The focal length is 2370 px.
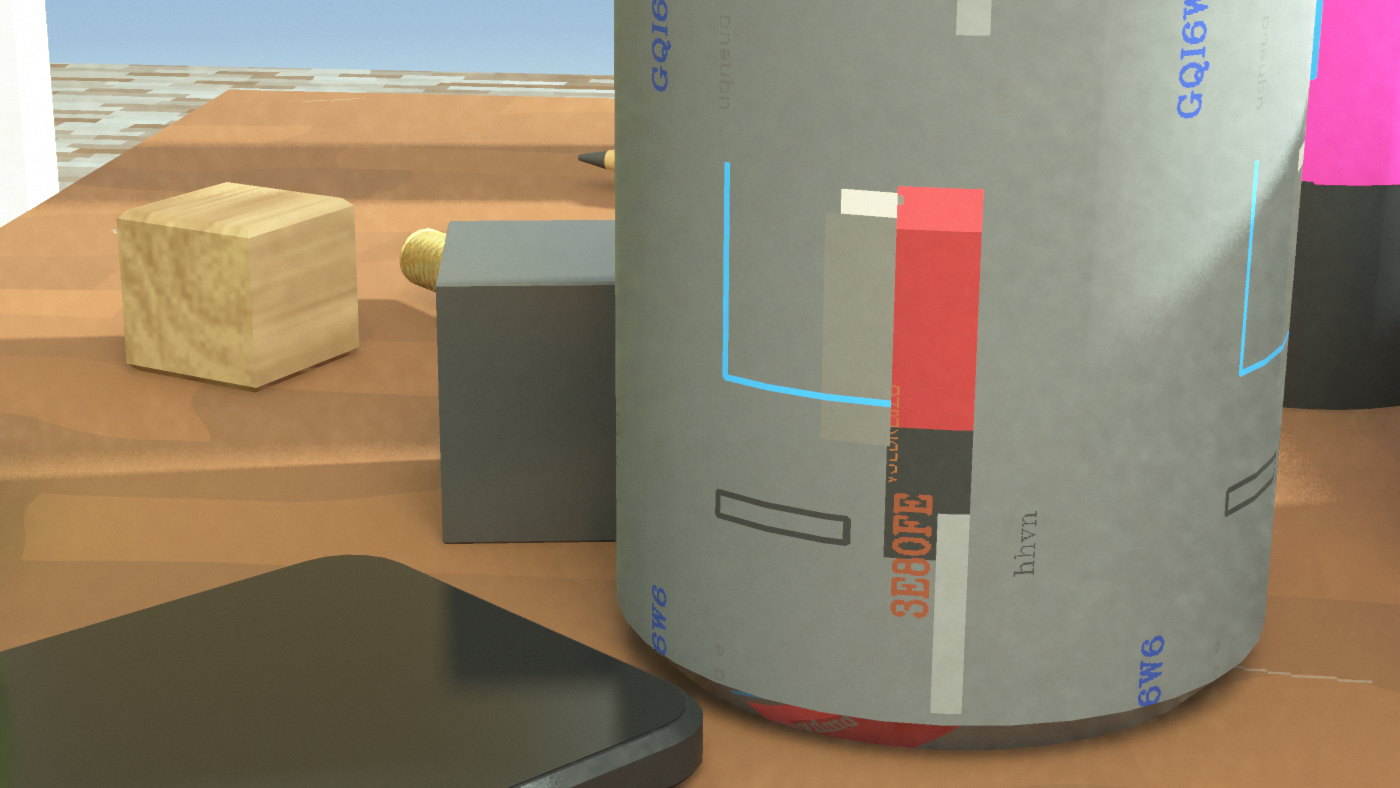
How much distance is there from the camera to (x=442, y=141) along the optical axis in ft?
2.094

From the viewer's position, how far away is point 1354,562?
343mm

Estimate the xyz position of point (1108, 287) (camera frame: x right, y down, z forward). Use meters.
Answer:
(0.045, -0.012, 0.262)

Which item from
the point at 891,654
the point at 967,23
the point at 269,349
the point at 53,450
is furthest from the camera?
the point at 269,349

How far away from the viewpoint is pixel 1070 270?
10.26 inches

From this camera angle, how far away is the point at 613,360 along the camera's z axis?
34.1 centimetres

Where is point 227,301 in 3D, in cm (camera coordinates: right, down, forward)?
(-8.3, -1.6, 41.5)

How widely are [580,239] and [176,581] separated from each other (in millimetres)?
80

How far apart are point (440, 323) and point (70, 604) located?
0.211 ft

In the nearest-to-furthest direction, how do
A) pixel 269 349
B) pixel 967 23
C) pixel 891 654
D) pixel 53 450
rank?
pixel 967 23 → pixel 891 654 → pixel 53 450 → pixel 269 349

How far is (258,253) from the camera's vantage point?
0.412 metres

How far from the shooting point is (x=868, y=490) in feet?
0.884

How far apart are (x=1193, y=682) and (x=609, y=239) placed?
0.397 feet

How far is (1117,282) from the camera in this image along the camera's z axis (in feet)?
0.862

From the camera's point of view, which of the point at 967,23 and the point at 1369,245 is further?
the point at 1369,245

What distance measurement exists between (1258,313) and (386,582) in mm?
117

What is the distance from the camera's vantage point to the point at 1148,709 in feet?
0.932

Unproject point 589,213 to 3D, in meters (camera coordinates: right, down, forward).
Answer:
(-0.026, -0.042, 0.556)

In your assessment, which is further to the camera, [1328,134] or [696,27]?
[1328,134]

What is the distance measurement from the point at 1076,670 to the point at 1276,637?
0.174 ft

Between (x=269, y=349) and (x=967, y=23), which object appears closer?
(x=967, y=23)

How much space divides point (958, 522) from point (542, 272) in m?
0.096

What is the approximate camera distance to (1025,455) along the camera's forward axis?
0.266 meters
